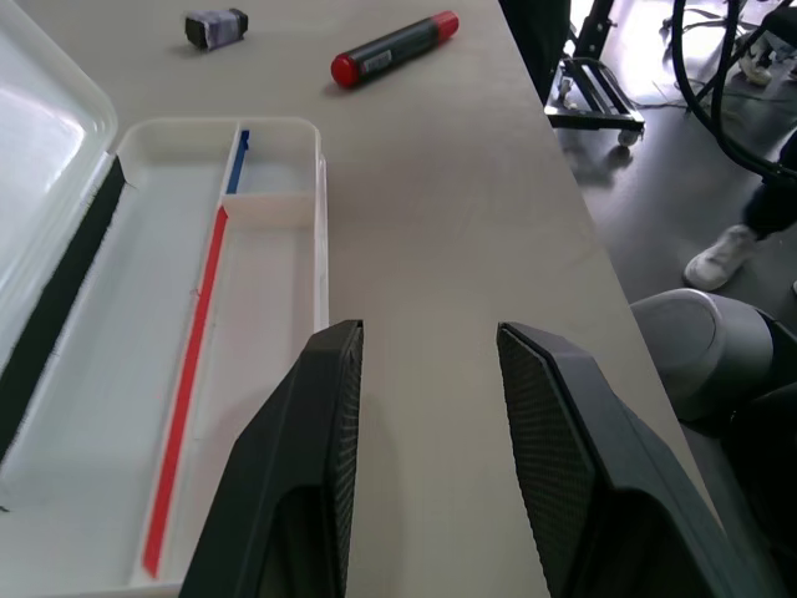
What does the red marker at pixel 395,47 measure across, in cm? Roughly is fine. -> 2 centimeters.
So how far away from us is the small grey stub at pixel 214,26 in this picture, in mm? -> 320 millimeters.
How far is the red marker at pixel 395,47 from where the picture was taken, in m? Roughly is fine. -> 0.32 meters.
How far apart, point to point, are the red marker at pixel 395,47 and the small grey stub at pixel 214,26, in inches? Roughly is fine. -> 5 inches.
